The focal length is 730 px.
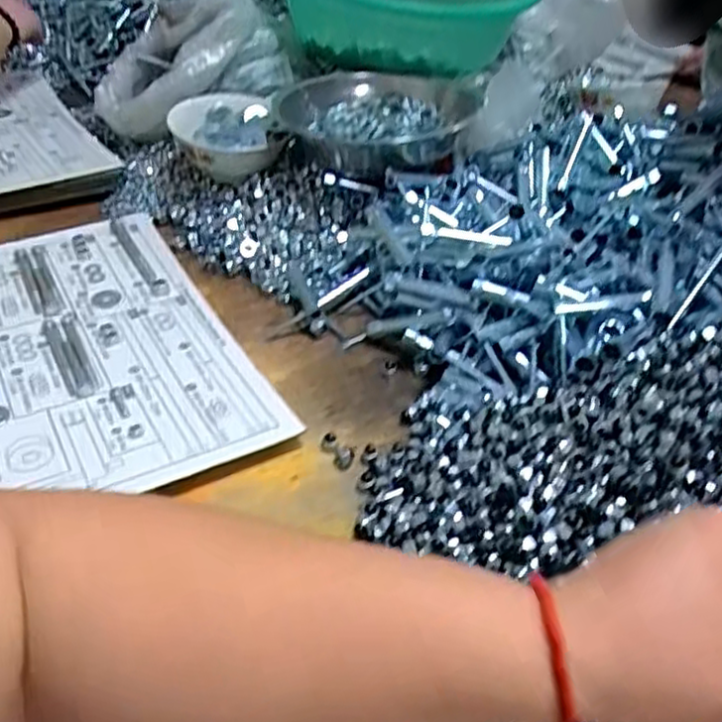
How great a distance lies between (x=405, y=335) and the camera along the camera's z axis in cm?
63.2

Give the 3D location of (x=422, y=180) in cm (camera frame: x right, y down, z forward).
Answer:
(6.2, -18.1, 73.6)

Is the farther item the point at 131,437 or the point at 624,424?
the point at 131,437

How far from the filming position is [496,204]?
0.701 metres

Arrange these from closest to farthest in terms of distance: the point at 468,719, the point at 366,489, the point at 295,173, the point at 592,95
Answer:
the point at 468,719 < the point at 366,489 < the point at 295,173 < the point at 592,95

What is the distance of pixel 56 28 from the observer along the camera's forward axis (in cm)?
121.7

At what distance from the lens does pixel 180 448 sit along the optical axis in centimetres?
54.0

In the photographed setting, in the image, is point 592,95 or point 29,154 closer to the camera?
point 29,154

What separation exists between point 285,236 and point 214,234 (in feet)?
0.270

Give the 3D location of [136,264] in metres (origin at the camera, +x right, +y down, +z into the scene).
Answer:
(-0.228, -0.098, 0.745)

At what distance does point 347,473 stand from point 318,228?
12.19 inches

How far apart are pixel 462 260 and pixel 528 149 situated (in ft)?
0.763

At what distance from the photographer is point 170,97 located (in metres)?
0.889

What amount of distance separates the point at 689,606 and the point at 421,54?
77.0cm

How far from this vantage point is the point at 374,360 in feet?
2.134

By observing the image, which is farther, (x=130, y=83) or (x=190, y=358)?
(x=130, y=83)

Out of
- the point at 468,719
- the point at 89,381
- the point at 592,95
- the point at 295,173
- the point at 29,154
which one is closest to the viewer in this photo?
the point at 468,719

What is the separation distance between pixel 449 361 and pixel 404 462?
0.108 metres

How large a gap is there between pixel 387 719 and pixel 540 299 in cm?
40.8

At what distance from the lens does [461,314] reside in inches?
24.46

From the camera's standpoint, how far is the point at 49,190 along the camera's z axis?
0.825 m

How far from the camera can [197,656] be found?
0.878 feet

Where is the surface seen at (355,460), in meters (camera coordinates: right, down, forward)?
(-0.004, 0.075, 0.553)
